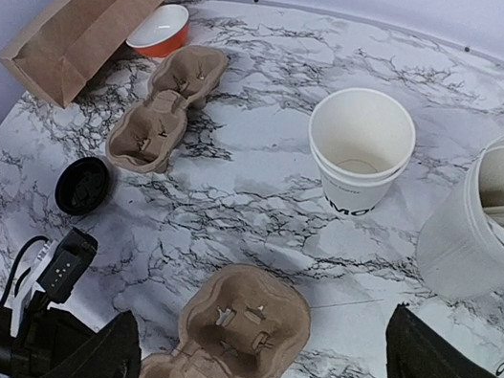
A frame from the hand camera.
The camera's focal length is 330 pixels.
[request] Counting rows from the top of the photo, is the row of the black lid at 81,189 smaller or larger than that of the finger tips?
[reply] Smaller.
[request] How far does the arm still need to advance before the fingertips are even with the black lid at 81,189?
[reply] Roughly 304 mm.
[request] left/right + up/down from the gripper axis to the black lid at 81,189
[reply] 253 mm to the left and 128 mm down.
